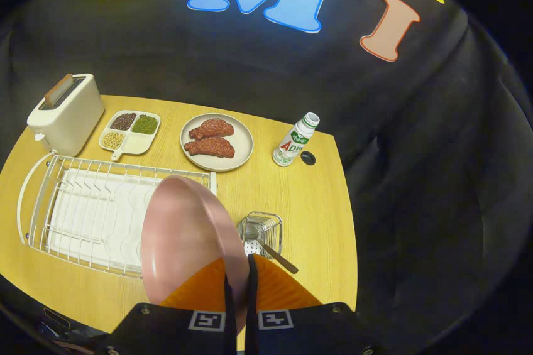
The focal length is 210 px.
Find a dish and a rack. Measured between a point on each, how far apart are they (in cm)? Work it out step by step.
Dish: at (239, 159), depth ~ 54.7 cm
Rack: at (85, 212), depth ~ 36.3 cm
Gap in the image plane ~ 38.1 cm
Depth gap = 54.7 - 36.3 = 18.4 cm
Total distance = sqrt(gap in the image plane**2 + depth gap**2) = sqrt(38.1**2 + 18.4**2) = 42.3 cm
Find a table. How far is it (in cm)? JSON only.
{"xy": [312, 205], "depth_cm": 53.4}
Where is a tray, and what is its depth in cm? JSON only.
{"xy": [129, 131], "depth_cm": 50.1}
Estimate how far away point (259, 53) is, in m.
0.461
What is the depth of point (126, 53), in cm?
43.1
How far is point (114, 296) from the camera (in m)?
0.287
